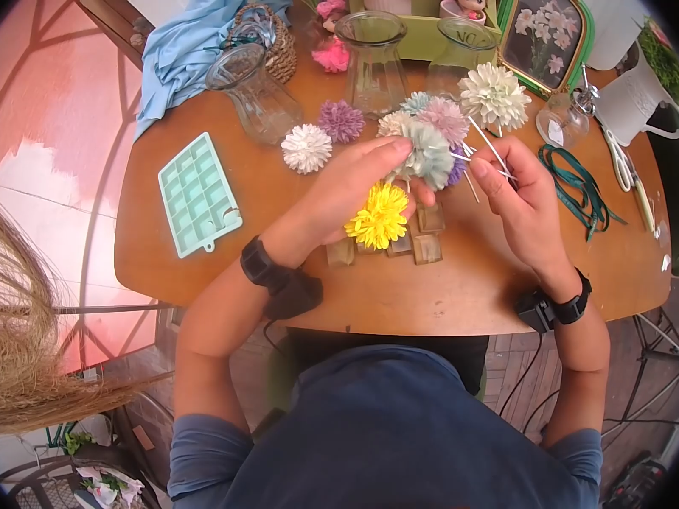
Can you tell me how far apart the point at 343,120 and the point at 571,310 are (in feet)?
1.15

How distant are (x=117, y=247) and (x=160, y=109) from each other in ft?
0.99

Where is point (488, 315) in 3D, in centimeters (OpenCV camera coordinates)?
(19.2, 7.8, 29.0)

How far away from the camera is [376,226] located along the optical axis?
224mm

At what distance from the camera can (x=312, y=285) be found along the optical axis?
0.25 meters

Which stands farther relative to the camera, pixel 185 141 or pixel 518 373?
pixel 518 373

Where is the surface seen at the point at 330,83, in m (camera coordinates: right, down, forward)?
(-0.011, -0.280, 0.362)

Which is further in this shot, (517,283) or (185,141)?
(185,141)

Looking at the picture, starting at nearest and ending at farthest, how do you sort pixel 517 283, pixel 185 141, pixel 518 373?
pixel 517 283
pixel 185 141
pixel 518 373

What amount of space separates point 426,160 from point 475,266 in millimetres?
173

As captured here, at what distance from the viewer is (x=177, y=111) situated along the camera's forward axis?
0.41m

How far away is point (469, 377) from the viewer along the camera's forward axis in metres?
0.46

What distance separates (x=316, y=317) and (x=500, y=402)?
46.78 inches

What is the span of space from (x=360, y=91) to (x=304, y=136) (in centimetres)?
11.2

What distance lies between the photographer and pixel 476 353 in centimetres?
48.7

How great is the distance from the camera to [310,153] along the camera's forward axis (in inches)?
11.92

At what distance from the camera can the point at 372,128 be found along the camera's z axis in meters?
0.33

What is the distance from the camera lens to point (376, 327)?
0.31 metres

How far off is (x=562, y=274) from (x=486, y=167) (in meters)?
0.13

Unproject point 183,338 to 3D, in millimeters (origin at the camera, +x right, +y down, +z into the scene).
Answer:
(-194, 105, 272)

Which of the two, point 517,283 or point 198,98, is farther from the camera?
point 198,98

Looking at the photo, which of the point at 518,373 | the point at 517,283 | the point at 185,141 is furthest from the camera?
the point at 518,373

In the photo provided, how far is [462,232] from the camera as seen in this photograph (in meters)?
0.30
